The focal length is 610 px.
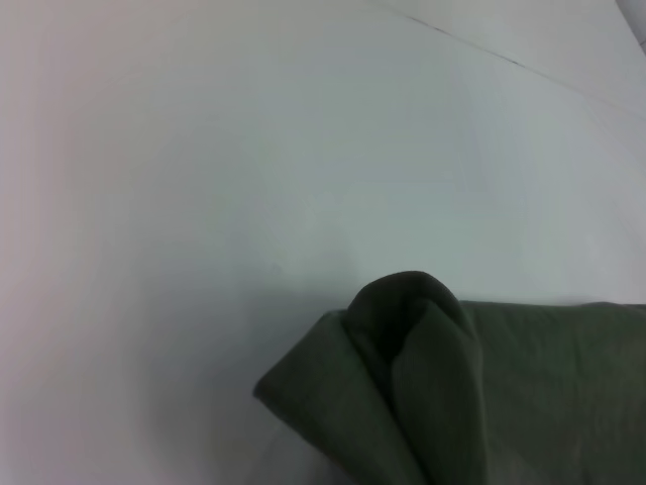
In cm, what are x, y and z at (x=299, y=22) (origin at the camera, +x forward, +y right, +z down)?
(39.9, -1.1, -14.4)

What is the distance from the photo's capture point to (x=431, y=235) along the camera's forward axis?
378mm

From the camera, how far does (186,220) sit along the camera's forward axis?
0.270 metres

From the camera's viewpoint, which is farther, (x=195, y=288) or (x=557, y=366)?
(x=557, y=366)

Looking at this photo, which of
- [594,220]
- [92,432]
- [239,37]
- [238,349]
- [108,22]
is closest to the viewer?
[92,432]

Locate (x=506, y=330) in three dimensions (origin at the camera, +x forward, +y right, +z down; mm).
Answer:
(374, 115, 51)

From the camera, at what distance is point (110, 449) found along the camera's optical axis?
20.9cm

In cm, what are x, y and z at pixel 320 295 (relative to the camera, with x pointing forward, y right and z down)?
(29.9, 0.2, 2.4)

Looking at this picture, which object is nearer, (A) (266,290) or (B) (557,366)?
(A) (266,290)

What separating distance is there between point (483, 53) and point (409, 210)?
0.259m

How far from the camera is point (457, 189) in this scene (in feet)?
1.386

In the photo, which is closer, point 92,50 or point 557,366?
point 92,50

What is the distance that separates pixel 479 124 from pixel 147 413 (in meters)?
0.364

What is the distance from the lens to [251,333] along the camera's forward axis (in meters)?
0.264

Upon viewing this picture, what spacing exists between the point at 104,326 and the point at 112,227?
0.138 ft

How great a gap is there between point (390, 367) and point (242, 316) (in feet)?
0.217

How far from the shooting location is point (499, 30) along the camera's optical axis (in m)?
0.613

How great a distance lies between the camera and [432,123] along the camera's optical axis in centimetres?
44.5

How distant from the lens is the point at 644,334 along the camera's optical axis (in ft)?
1.514

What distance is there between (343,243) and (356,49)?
0.555ft

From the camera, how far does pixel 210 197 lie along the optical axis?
284 millimetres

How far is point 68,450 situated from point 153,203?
106 millimetres

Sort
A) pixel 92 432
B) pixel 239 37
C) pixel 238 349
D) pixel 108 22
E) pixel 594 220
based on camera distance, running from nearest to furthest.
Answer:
pixel 92 432
pixel 238 349
pixel 108 22
pixel 239 37
pixel 594 220
